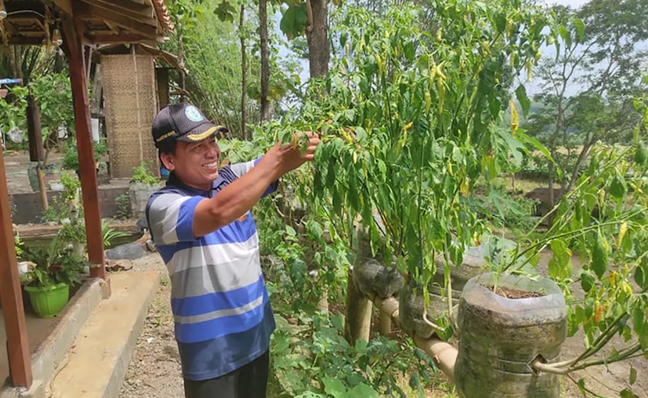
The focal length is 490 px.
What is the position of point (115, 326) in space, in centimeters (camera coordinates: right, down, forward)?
(-174, 107, 412)

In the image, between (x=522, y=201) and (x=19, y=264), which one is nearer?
(x=19, y=264)

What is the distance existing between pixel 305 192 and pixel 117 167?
28.3ft

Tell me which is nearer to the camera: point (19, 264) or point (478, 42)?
point (478, 42)

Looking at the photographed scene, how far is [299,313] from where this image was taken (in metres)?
3.01

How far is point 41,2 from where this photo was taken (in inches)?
151

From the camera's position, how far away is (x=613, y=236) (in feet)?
5.89

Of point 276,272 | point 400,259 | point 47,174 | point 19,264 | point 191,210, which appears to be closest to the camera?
point 191,210

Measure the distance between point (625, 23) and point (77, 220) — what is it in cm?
1243

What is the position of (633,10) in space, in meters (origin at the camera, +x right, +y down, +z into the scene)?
(7.18, -4.37, 11.48)

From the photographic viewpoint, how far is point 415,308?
2.08 metres

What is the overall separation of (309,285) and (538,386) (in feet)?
6.07

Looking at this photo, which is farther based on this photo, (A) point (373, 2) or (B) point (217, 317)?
(A) point (373, 2)

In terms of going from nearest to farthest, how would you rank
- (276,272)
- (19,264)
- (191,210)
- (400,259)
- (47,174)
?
(191,210)
(400,259)
(276,272)
(19,264)
(47,174)

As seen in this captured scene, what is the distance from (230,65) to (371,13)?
47.2ft

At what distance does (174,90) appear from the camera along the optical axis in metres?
13.7

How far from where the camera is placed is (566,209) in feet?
5.30

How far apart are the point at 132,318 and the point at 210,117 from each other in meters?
11.8

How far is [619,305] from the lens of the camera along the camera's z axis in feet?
4.83

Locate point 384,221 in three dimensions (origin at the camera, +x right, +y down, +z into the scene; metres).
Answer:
(0.25, 0.09, 2.06)

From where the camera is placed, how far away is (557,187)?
44.2 feet

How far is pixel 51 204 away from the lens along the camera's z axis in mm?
9047

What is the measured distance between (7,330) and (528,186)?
583 inches
